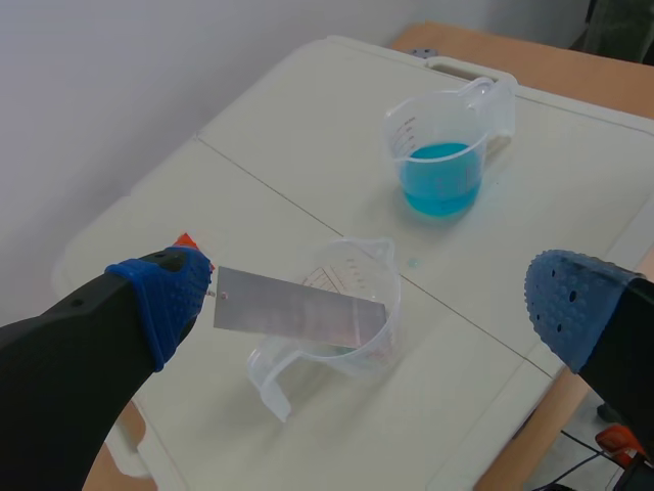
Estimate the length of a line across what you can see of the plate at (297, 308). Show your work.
True span ≈ 4.2 cm
Opposite edges: (294, 338), (304, 285)
Apparent span = sqrt((304 - 294)^2 + (338 - 285)^2) = 54 px
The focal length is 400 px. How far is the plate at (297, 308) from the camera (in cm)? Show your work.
Depth = focal length * true span / apparent span = 400 * 4.2 / 54 = 31.1 cm
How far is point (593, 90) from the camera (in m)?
0.693
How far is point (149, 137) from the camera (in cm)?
69.5
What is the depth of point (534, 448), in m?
0.451
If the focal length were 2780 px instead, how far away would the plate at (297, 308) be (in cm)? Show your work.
Depth = focal length * true span / apparent span = 2780 * 4.2 / 54 = 216.2 cm
